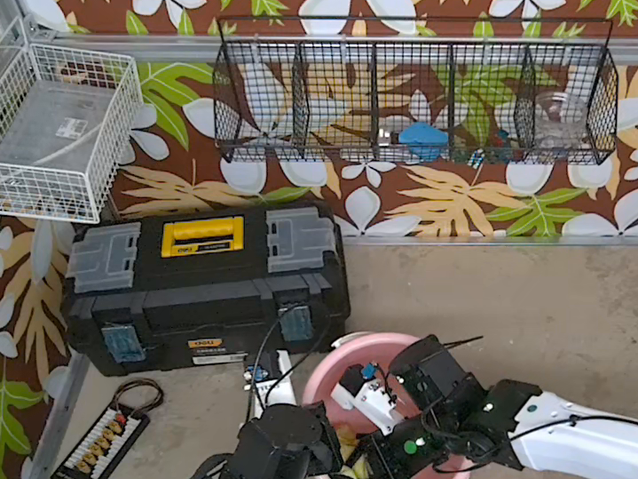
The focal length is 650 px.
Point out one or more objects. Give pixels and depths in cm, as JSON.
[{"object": "black wire basket", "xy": [377, 88], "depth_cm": 98.9}, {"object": "blue item in basket", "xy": [423, 139], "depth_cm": 96.2}, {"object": "white wire basket", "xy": [43, 131], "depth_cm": 87.0}]
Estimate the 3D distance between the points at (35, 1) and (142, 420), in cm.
61.6
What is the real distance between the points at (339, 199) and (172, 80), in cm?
34.4
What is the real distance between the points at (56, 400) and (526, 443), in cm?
82.3
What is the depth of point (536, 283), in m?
1.177
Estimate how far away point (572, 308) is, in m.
1.140
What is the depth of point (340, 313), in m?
0.996
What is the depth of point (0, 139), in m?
0.856
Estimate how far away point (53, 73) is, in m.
0.957
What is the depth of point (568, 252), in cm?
122.9
